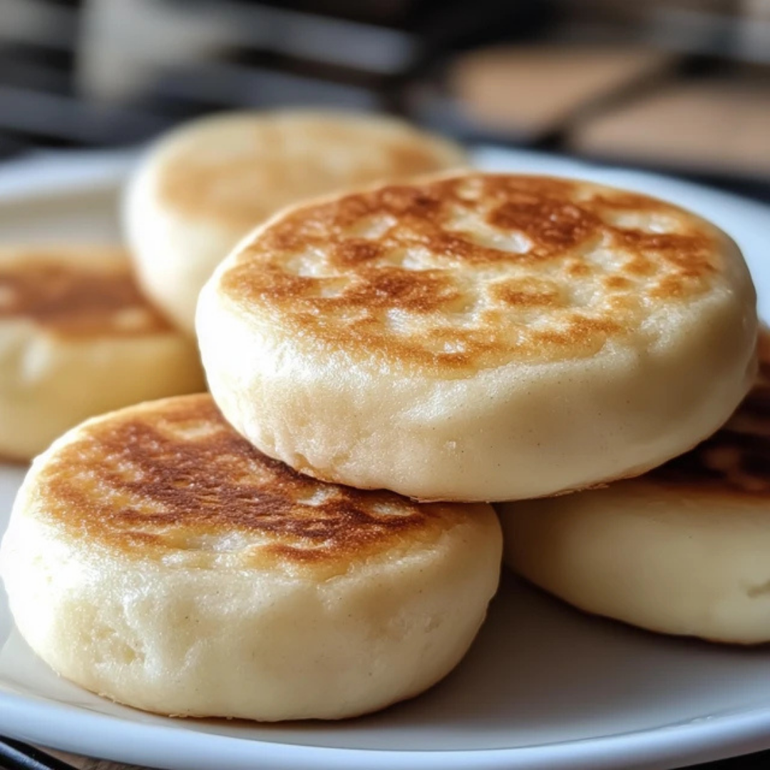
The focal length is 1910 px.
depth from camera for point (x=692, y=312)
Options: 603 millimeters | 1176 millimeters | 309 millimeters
309 millimeters

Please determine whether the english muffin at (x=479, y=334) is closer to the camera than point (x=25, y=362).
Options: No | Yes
Yes

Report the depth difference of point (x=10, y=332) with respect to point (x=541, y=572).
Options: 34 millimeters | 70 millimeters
70 millimeters

